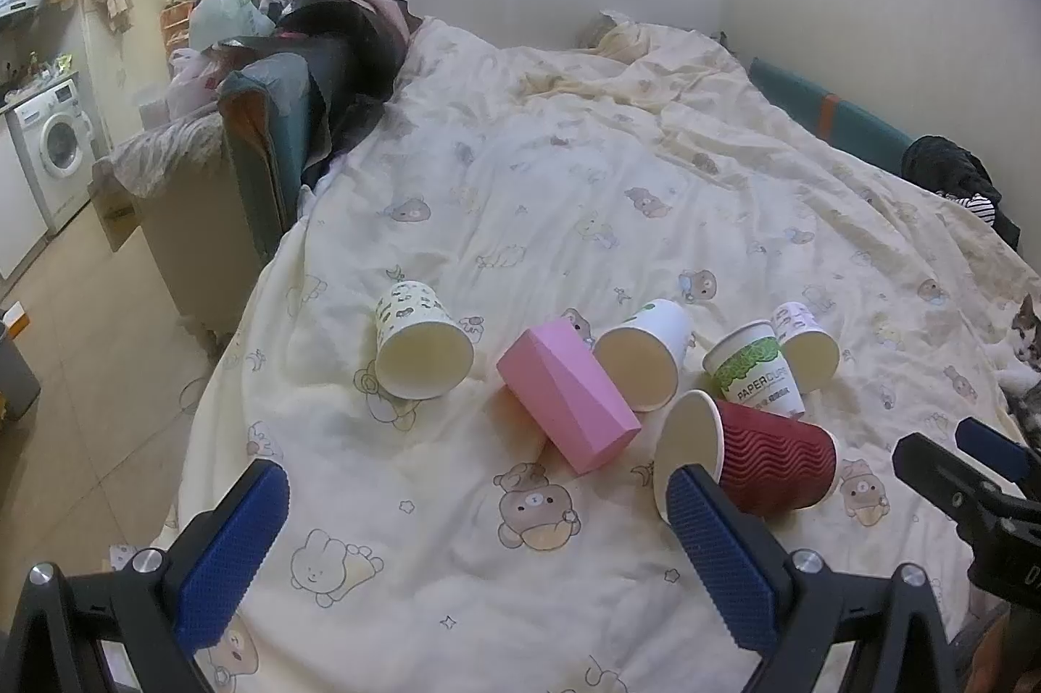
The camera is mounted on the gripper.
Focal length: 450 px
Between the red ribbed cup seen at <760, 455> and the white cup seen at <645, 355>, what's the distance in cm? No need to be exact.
They're about 11 centimeters apart.
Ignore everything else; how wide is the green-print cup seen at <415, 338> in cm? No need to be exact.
Roughly 6 centimeters.
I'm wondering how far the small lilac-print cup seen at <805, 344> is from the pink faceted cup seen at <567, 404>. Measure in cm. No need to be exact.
roughly 24 centimeters
